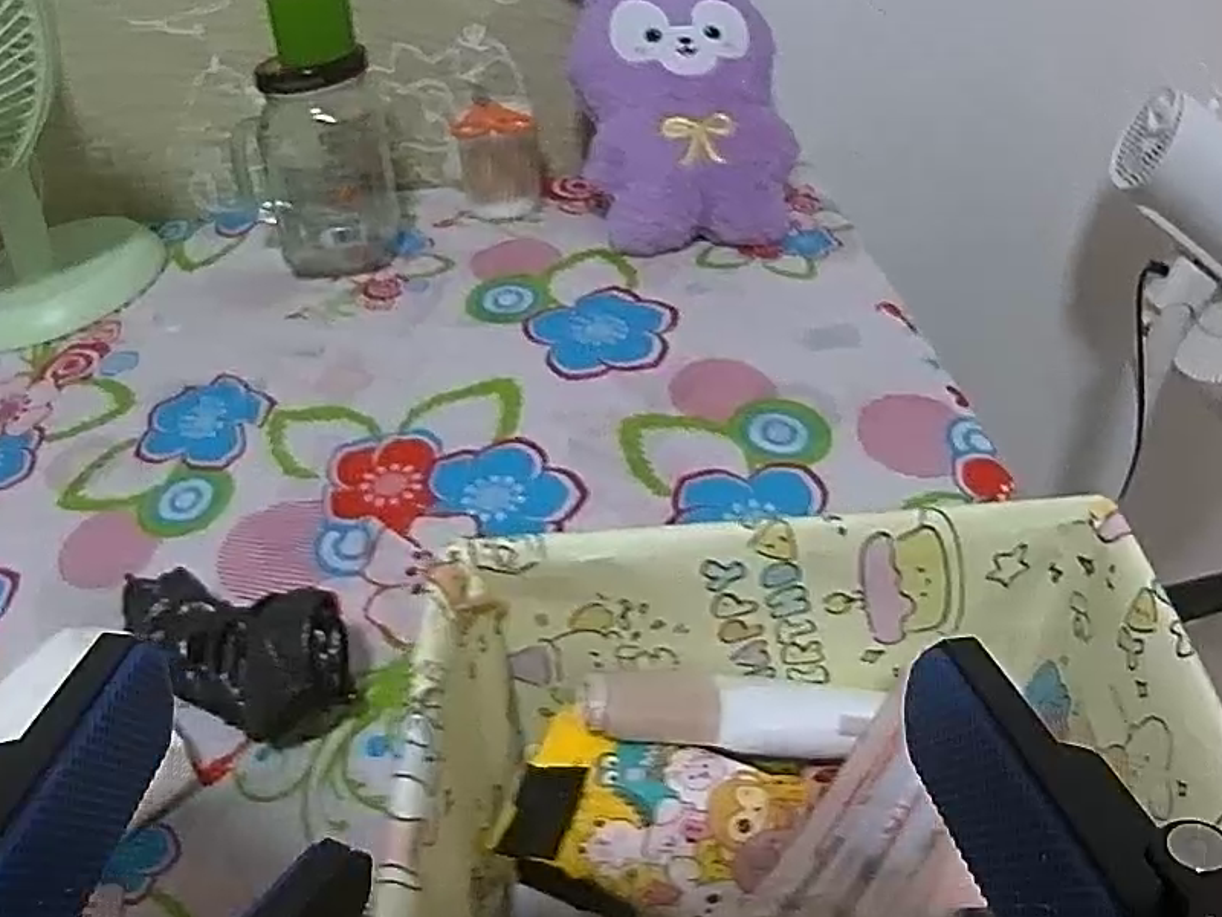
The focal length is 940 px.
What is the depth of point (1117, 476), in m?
0.73
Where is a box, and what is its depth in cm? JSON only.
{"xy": [850, 576], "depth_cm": 24.5}
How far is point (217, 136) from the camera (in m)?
0.69
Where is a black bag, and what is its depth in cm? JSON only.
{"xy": [254, 650], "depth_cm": 30.1}
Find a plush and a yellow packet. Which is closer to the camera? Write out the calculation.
Plush: pixel (688, 100), depth ≈ 56.3 cm
Yellow packet: pixel (668, 829), depth ≈ 21.7 cm
Depths: 21.7 < 56.3
Closer to the camera: yellow packet
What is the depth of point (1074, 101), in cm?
68.3
